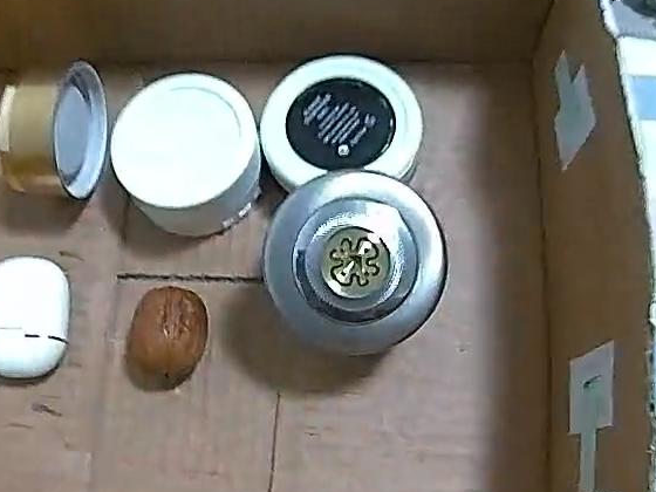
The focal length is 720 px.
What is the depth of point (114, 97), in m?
0.374
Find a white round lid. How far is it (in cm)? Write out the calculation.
Location: (185, 142)
Endpoints: (110, 141), (257, 141)
Apparent span = 257 - 110 = 147 px
True span: about 6.9 cm
Depth = focal length * true span / apparent span = 720 * 6.9 / 147 = 33.8 cm
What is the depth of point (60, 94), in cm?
30.6
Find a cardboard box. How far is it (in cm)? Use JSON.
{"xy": [419, 470], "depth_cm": 30.3}
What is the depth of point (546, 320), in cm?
31.3
